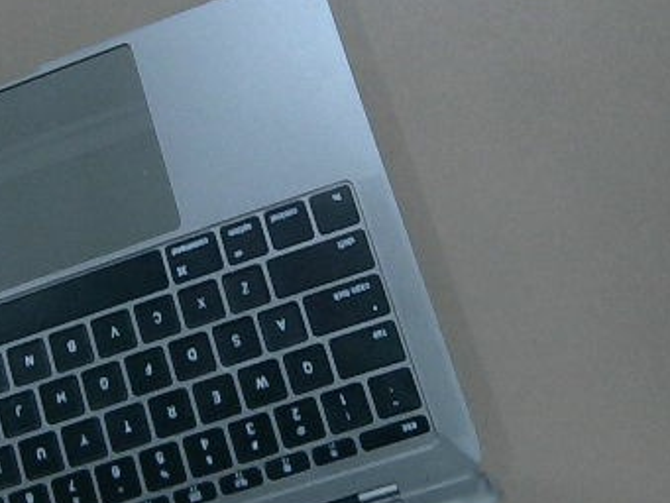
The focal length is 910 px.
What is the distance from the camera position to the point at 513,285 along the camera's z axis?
35.5cm

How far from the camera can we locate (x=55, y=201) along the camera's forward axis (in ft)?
1.229

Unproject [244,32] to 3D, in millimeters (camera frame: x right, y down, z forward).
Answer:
(-38, -91, 375)

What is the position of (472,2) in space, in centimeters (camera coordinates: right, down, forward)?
(5.6, -10.1, 37.4)

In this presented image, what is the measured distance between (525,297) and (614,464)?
0.068 metres

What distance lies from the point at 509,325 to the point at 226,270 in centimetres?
11.2

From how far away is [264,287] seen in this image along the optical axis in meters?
0.358

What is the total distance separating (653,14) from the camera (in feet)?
1.194

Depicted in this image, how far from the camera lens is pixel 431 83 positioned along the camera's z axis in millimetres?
371

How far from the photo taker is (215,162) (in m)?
0.368

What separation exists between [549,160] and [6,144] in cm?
22.5

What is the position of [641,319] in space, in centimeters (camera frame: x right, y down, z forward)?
(11.4, 2.5, 34.8)

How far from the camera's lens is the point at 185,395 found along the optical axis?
355 millimetres

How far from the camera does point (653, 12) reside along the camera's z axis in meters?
0.364

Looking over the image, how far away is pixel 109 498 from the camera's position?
0.354m

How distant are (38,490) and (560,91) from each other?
0.261 meters

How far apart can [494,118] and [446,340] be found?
90 mm

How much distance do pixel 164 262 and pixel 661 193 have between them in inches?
7.66
